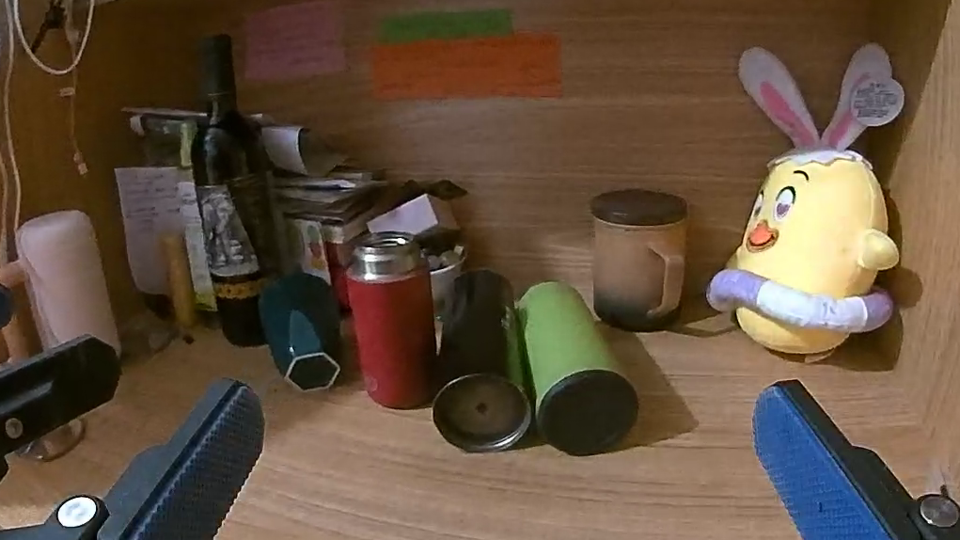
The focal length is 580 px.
Q: Turn this photo 90° to the right: does the yellow plush chick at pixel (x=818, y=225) end up above or below the green cup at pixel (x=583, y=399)?
A: below
Q: If a sheet were pulled sideways across the picture so it covered the green cup before the yellow plush chick, which side would it come from, left or right?
A: left
